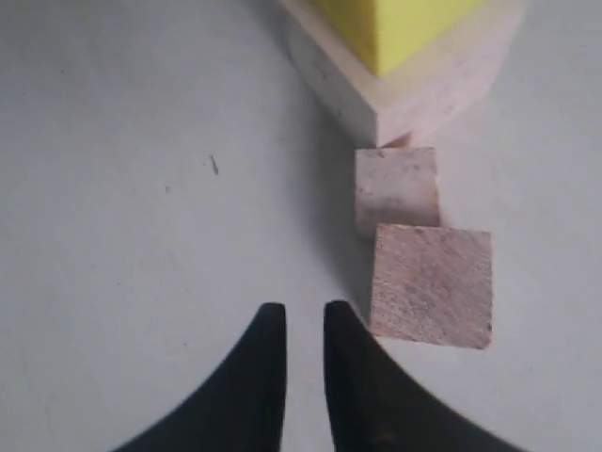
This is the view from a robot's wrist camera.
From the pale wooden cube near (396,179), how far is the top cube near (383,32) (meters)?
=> The distance of the pale wooden cube near (396,179) from the top cube near (383,32) is about 0.077 meters.
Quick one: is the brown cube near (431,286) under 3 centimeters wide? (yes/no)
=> no
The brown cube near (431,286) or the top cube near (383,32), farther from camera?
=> Comparing how far the brown cube near (431,286) and the top cube near (383,32) are from the camera, the farther is the brown cube.
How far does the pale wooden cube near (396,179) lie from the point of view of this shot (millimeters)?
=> The distance from the camera to the pale wooden cube near (396,179) is 220 millimeters.
